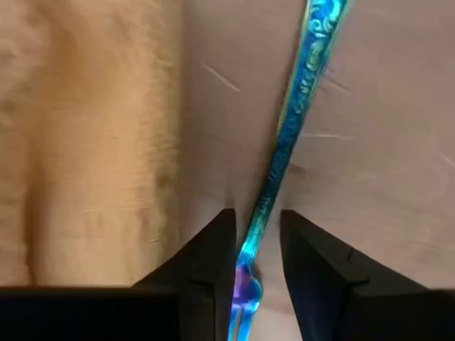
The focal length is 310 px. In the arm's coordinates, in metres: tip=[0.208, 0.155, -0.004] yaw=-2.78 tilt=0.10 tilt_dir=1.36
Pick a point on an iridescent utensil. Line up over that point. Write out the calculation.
Iridescent utensil: pixel (320, 25)
Where the gripper would land: (261, 201)
Offset right in the image ≈ 0.017 m
Offset up in the image ≈ 0.064 m
Image right, in the arm's axes = (cos(yaw), sin(yaw)) = (cos(-2.78), sin(-2.78)) = (-0.935, -0.354)
Image up, in the arm's axes = (-sin(yaw), cos(yaw)) = (0.354, -0.935)
Move = offset right × image right + offset up × image up = 0.017 × (-0.935, -0.354) + 0.064 × (0.354, -0.935) = (0.007, -0.066) m
Goal = tip + move = (0.208, 0.155) + (0.007, -0.066) = (0.215, 0.089) m
Length of the move = √(0.007² + (-0.066)²) = 0.066 m
Lined up already (within 0.02 m)? 0.066 ≥ 0.02, so no
